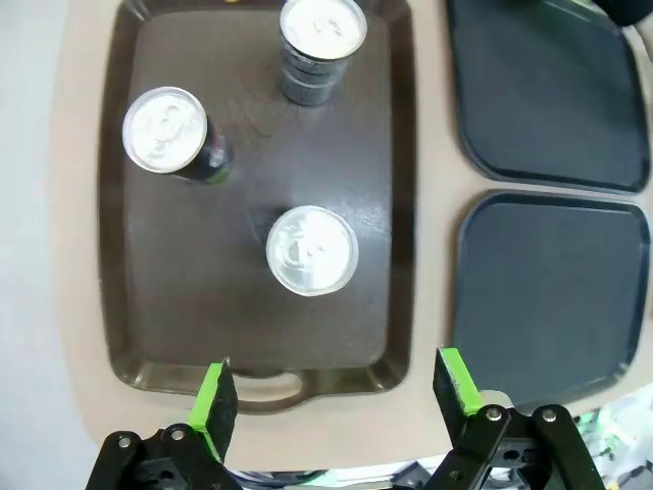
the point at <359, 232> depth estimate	0.336 meters.
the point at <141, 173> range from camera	0.307 meters.
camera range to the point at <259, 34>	0.304 meters.
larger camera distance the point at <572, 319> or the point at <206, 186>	The point at <572, 319>.
